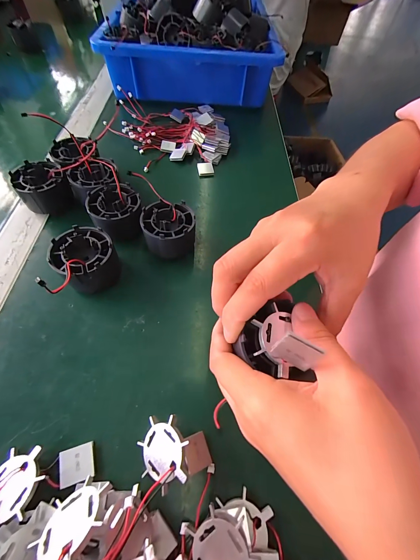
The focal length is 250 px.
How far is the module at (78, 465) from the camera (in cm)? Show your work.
Edge pixels: (92, 441), (60, 489)
Physical span ≈ 3.8 cm
Apparent span = √((92 − 60)² + (489 − 441)²) = 58 px
Distance from the camera = focal length × physical span ÷ apparent span = 250 × 3.8 ÷ 58 = 16.4 cm
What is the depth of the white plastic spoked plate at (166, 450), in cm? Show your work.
Edge pixels: (152, 416), (163, 495)
Physical span ≈ 5.1 cm
Apparent span = √((163 − 152)² + (495 − 416)²) = 80 px
Distance from the camera = focal length × physical span ÷ apparent span = 250 × 5.1 ÷ 80 = 15.9 cm
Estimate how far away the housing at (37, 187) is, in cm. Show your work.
Edge pixels: (12, 187), (70, 187)
Physical span ≈ 6.4 cm
Apparent span = 70 − 12 = 58 px
Distance from the camera = focal length × physical span ÷ apparent span = 250 × 6.4 ÷ 58 = 27.6 cm
